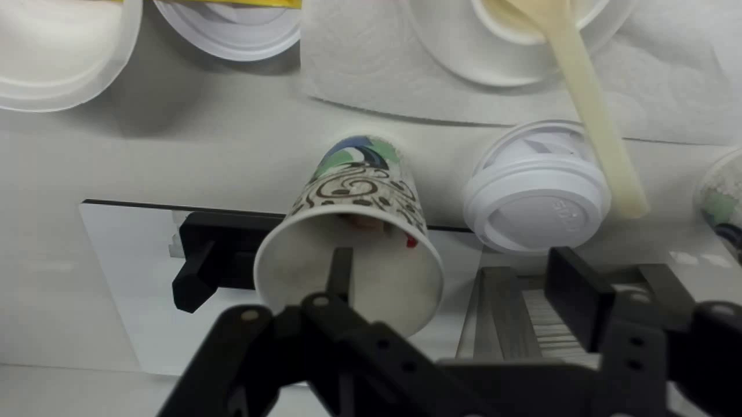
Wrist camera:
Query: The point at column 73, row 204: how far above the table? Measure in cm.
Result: 0.0
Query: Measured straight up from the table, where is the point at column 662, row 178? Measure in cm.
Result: 0.0
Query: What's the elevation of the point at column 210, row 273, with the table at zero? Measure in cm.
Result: 4.2
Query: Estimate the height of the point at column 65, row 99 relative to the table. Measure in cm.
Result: 5.0
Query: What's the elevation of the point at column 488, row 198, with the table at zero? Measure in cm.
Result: 3.0
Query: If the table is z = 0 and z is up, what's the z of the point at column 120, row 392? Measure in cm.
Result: 1.9
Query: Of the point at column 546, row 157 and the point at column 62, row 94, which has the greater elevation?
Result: point at column 62, row 94
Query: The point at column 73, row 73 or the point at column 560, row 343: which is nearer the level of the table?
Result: point at column 73, row 73
